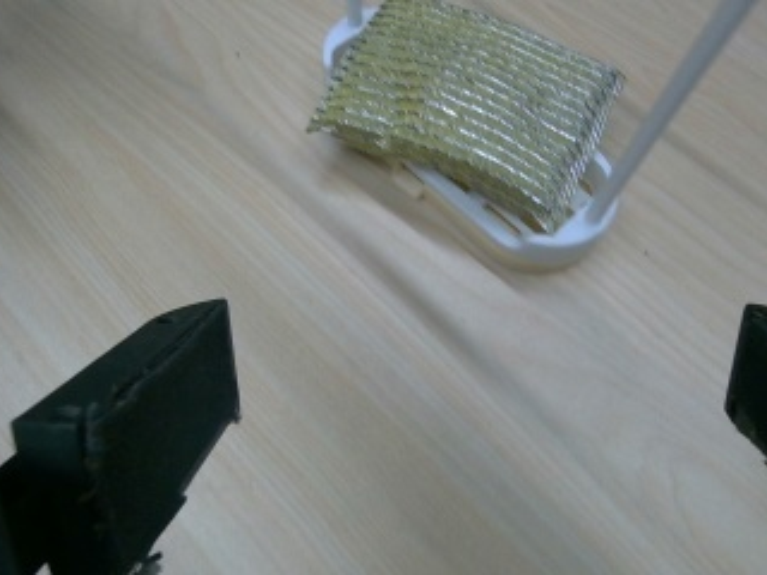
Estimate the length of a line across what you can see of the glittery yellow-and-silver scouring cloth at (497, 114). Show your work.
True size ~ 12.3 cm
Edge pixels: (349, 50), (591, 155)
Apparent size = sqrt((591 - 349)**2 + (155 - 50)**2) = 264 px
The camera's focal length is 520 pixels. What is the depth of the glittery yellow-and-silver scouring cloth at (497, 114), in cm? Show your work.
Distance from the camera = focal length * true size / apparent size = 520 * 12.3 / 264 = 24.2 cm
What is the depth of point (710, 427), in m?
0.220
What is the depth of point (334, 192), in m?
0.254
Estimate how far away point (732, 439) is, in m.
0.219
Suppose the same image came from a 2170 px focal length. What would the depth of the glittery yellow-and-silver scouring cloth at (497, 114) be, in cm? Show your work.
Distance from the camera = focal length * true size / apparent size = 2170 * 12.3 / 264 = 101.1 cm
